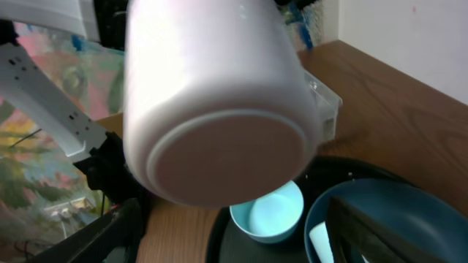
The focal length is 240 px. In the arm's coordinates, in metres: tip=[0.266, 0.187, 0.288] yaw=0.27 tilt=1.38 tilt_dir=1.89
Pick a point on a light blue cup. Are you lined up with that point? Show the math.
Light blue cup: at (265, 216)
Spot straight below the gripper: (231, 217)
Gap right in the picture ~ -0.013 m (measured parallel to the ground, though from here the point appears right of the landing spot)
Gap up in the picture ~ 0.192 m
Picture right, in the arm's axes = (cos(yaw), sin(yaw)) = (cos(0.27), sin(0.27)) = (0.964, 0.267)
Picture up, in the arm's axes = (-sin(yaw), cos(yaw)) = (-0.267, 0.964)
Move = gap right * picture right + gap up * picture up = -0.013 * (0.964, 0.267) + 0.192 * (-0.267, 0.964) = (-0.064, 0.182) m
Goal = tip + move = (0.266, 0.187) + (-0.064, 0.182) = (0.202, 0.369) m
Length of the move = sqrt((-0.064)**2 + 0.182**2) = 0.193 m
Lined up (within 0.02 m)? 0.193 >= 0.02, so no
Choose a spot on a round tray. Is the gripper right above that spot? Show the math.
Round tray: at (232, 248)
Spot straight below the gripper: (231, 217)
Gap right in the picture ~ -0.074 m
Gap up in the picture ~ 0.145 m (measured parallel to the ground, though from here the point appears below the landing spot)
Picture right, in the arm's axes = (cos(yaw), sin(yaw)) = (cos(0.27), sin(0.27)) = (0.964, 0.267)
Picture up, in the arm's axes = (-sin(yaw), cos(yaw)) = (-0.267, 0.964)
Move = gap right * picture right + gap up * picture up = -0.074 * (0.964, 0.267) + 0.145 * (-0.267, 0.964) = (-0.110, 0.120) m
Goal = tip + move = (0.266, 0.187) + (-0.110, 0.120) = (0.156, 0.307) m
Length of the move = sqrt((-0.110)**2 + 0.120**2) = 0.163 m
Lined up (within 0.02 m)? 0.163 >= 0.02, so no
